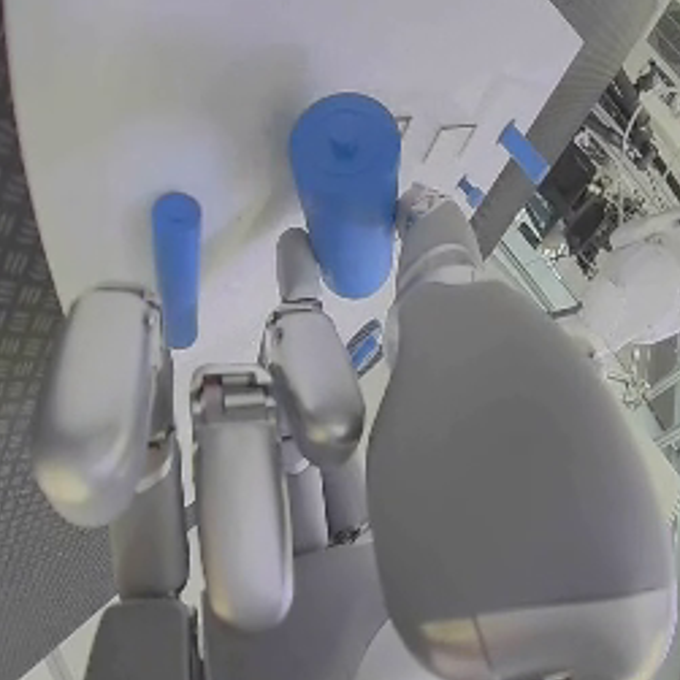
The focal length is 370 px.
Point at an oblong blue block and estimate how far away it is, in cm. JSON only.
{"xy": [177, 218], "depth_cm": 9.0}
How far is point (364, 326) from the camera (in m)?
0.368
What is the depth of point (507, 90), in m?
0.233
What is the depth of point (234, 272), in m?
0.146
